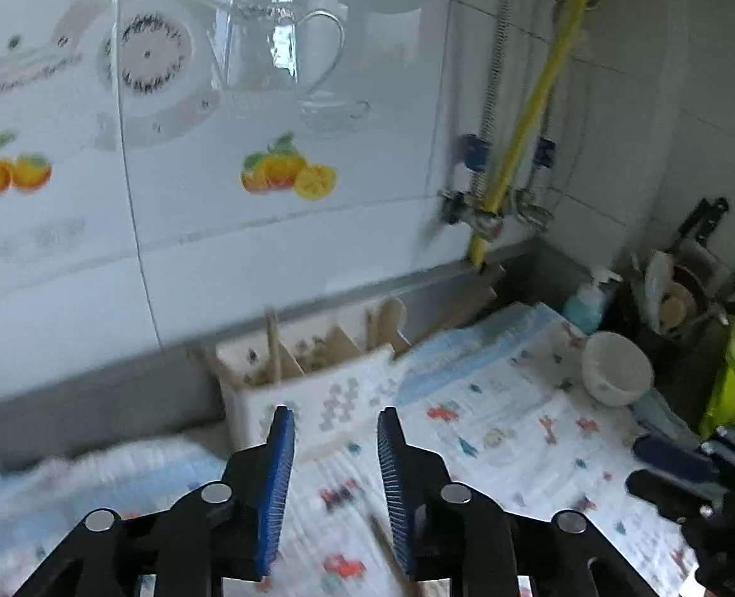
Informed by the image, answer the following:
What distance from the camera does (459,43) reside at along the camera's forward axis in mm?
374

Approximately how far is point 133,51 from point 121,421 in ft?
1.135

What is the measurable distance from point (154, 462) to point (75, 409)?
0.100m

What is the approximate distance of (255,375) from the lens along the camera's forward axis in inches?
13.86

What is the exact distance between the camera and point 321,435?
1.237ft

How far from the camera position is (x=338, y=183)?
0.385 m

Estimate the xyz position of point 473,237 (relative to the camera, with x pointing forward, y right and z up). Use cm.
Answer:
(57.1, 16.0, 9.2)

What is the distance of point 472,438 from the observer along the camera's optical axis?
44.1 centimetres

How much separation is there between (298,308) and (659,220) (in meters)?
0.750

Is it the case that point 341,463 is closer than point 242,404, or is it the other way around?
point 242,404

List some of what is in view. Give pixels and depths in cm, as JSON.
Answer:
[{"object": "soap bottle", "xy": [589, 298], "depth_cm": 56.6}, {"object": "white bowl", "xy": [618, 368], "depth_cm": 53.1}]

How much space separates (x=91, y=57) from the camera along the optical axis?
0.187m

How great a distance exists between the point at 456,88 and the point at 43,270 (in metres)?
0.465

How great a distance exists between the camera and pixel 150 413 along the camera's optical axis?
1.148 ft

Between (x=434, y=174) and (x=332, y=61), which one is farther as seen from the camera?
(x=434, y=174)

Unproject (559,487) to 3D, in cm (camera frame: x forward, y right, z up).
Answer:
(38.5, 23.4, -21.8)

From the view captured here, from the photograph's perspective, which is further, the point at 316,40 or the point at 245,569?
the point at 316,40

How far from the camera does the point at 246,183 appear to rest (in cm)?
32.5
